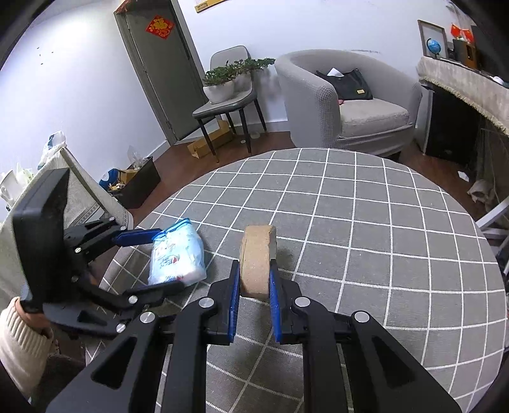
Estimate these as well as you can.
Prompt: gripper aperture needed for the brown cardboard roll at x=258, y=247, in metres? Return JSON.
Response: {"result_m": 0.018}

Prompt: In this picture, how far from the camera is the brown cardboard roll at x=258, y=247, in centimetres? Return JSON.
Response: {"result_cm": 11.6}

